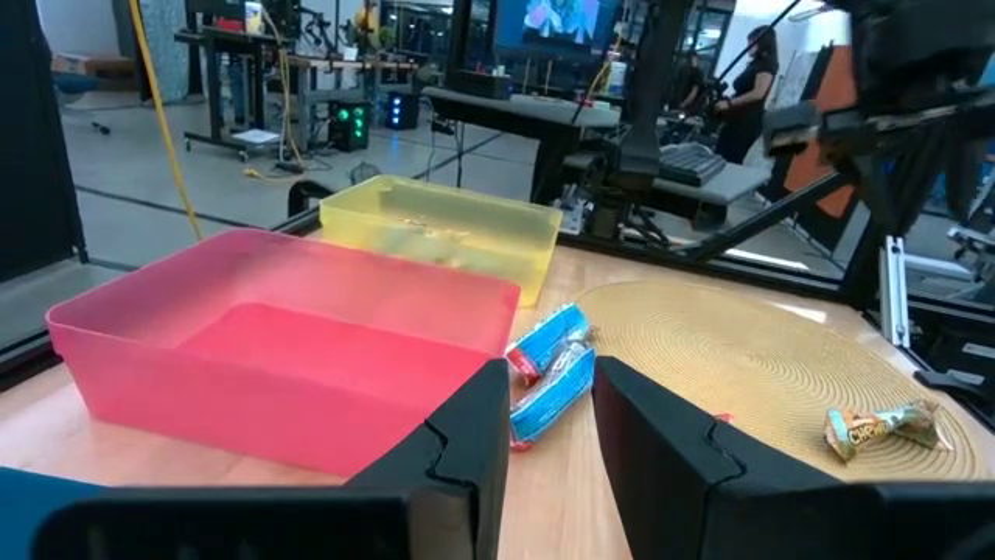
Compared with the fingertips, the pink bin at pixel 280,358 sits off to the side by 18.2 centimetres left.
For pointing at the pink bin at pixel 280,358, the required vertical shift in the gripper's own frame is down.
